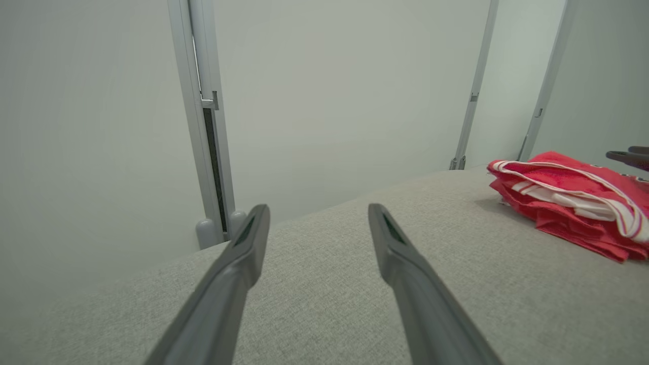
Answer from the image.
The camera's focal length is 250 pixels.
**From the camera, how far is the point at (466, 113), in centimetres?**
105.0 centimetres.

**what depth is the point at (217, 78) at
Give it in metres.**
0.481 metres.

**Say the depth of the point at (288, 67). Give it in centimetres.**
55.2 centimetres.

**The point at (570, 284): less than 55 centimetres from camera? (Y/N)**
Y.

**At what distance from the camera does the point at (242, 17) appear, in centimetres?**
46.5 centimetres.

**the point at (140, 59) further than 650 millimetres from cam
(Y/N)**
N.

